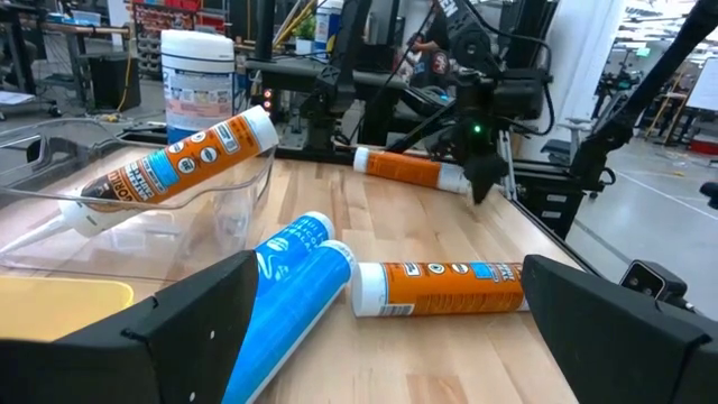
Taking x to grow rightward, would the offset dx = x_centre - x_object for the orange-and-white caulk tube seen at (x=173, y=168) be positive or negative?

positive

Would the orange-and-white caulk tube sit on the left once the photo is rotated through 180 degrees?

no

